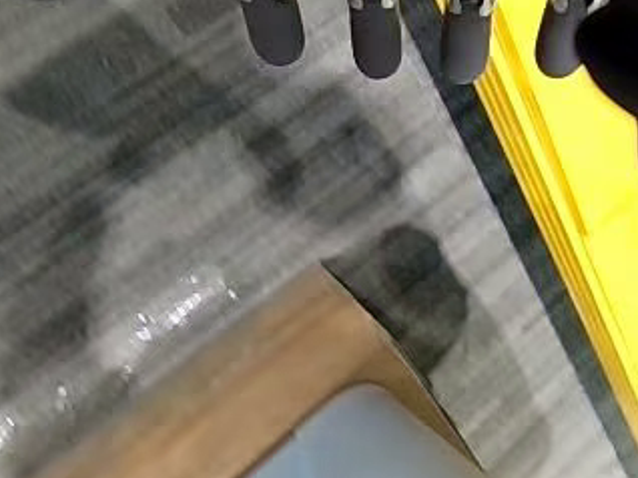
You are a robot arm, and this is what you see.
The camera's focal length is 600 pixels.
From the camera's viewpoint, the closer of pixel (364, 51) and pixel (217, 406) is pixel (364, 51).
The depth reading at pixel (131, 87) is 0.537 m.
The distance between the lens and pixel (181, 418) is 0.579 m.
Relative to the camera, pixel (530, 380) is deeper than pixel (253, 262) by 0.145 m.
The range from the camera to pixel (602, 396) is 0.792 m.
